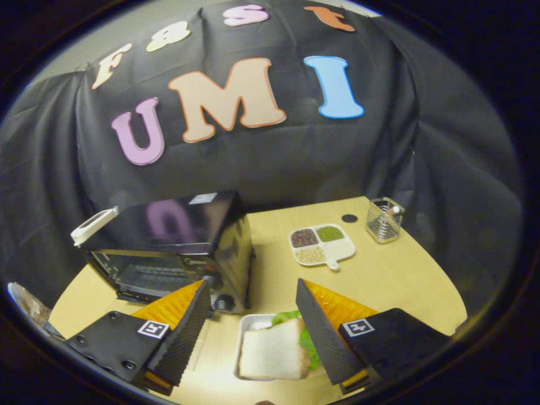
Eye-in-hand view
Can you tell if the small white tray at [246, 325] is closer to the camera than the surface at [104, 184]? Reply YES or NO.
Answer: YES
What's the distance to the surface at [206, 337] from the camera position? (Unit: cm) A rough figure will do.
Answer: approx. 22 centimeters
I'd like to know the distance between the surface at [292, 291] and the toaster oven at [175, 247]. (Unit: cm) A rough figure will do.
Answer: approx. 24 centimeters
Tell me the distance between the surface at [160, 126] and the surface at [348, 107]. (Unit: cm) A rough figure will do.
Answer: approx. 70 centimeters
